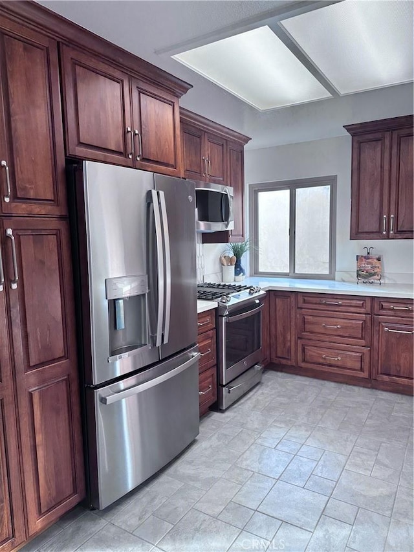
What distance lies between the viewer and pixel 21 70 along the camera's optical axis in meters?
1.54

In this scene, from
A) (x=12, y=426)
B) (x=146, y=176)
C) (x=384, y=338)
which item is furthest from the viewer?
(x=384, y=338)

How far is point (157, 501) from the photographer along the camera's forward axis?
2020 mm

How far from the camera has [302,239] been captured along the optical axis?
440cm

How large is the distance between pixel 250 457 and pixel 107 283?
1506 millimetres

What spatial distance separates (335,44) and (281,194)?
2513 mm

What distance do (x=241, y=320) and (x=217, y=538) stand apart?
1.68 meters

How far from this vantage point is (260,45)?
2020mm

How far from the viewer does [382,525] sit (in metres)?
1.83

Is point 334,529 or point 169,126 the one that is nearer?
point 334,529

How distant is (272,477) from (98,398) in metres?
1.17

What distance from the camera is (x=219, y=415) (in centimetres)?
298

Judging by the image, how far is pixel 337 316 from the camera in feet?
11.4

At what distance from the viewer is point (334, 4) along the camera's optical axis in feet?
5.35

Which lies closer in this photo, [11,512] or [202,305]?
[11,512]

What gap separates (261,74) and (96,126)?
1.17 metres

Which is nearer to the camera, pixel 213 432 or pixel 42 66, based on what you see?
pixel 42 66

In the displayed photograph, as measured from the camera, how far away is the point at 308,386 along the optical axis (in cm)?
352

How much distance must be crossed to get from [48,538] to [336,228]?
369 centimetres

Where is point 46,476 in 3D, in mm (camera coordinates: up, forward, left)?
(-931, 1720, 746)

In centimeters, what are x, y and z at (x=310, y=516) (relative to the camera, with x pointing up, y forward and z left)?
(-123, 190, -53)

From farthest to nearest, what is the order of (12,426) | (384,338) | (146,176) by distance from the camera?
(384,338), (146,176), (12,426)

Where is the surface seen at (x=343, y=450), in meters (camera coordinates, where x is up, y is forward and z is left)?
(-1.16, 2.46, -0.91)
